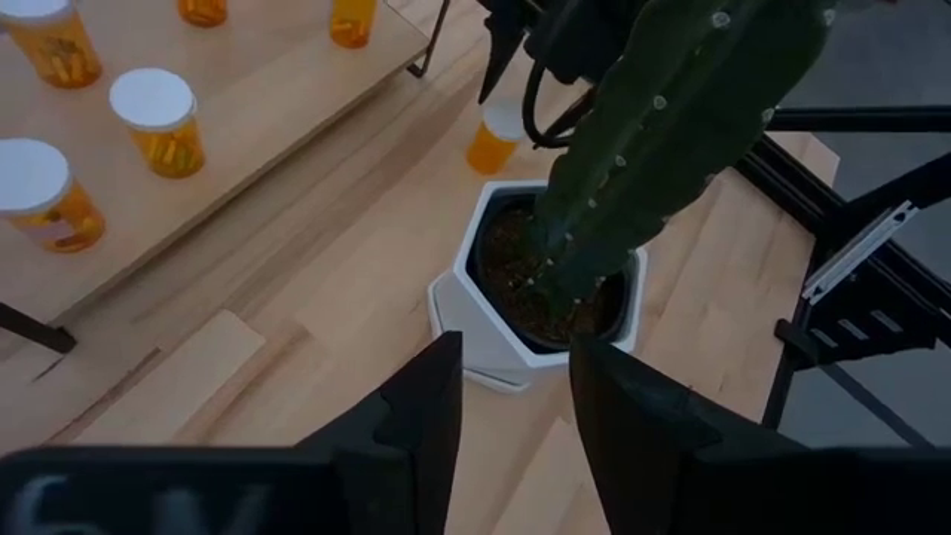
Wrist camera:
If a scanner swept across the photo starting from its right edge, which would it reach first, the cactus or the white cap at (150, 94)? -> the cactus
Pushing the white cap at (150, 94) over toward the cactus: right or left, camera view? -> right
